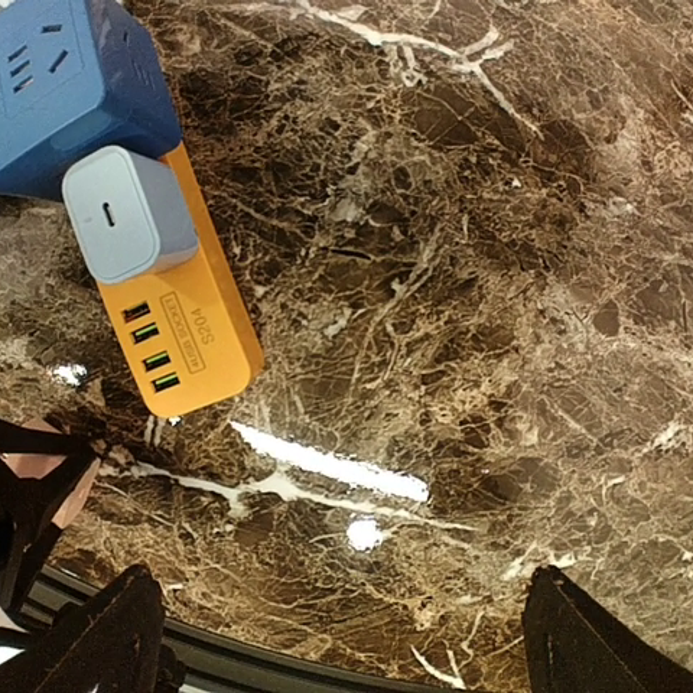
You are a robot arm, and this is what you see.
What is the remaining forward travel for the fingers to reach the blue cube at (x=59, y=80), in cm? About 7.5cm.
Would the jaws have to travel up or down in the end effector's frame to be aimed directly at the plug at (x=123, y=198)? Up.
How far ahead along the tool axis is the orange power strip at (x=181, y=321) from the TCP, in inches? About 4.4in.
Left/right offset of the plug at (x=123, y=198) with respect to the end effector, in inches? Left 2.7in.
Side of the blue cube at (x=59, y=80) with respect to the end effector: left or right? Left.
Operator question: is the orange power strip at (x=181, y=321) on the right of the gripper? No.
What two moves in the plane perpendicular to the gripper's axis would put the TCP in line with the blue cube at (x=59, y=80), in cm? Left 8.4cm, up 10.9cm.
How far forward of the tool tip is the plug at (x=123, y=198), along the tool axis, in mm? About 83mm.
